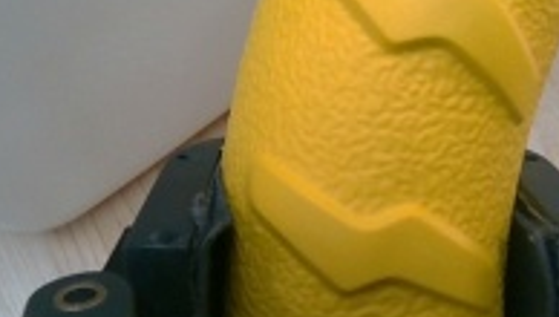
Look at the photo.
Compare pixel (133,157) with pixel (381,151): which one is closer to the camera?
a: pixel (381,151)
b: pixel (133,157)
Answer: a
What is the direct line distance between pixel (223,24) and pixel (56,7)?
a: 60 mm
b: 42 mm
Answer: a
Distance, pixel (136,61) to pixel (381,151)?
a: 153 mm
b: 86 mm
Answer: a
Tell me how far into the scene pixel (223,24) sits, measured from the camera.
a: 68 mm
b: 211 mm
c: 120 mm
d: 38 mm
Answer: b
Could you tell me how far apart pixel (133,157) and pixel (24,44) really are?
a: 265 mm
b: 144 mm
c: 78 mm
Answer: c
